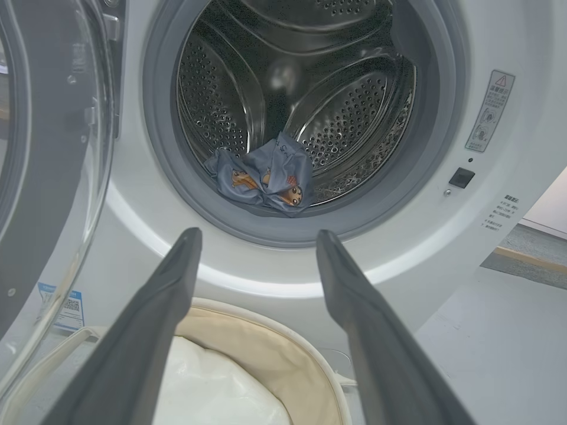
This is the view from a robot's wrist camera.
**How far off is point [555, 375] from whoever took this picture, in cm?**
Around 85 cm

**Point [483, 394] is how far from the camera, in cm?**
Around 71 cm

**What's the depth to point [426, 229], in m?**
Around 0.39 m

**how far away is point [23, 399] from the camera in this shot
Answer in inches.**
Around 12 in

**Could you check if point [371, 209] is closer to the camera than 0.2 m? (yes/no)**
No

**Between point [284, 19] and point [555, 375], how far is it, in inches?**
Around 47 in

